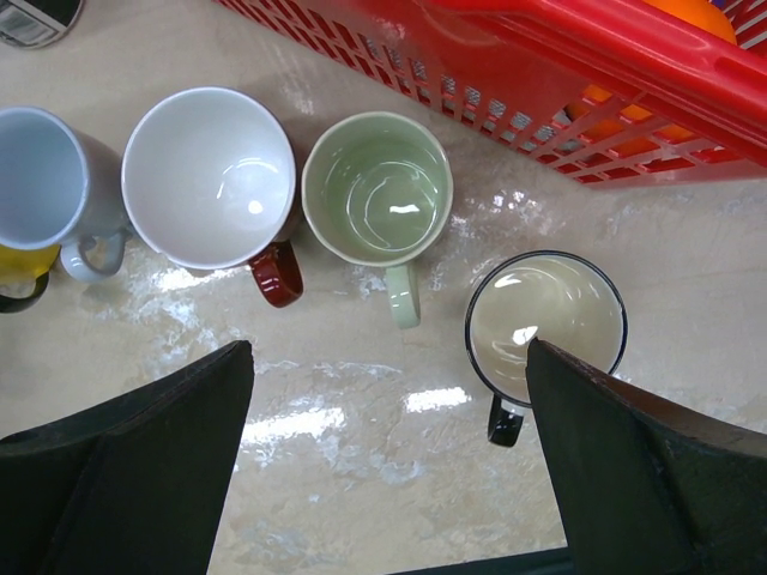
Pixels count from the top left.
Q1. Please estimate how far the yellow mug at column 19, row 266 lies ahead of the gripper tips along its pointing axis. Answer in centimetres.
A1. 15.8 cm

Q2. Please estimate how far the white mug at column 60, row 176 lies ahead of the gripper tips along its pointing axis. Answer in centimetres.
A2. 19.6 cm

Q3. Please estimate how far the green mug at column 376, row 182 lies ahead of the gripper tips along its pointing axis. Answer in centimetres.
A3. 20.7 cm

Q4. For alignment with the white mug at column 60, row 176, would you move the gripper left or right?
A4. left

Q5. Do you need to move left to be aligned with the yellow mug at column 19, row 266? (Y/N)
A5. Y

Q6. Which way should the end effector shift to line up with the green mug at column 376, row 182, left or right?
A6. left

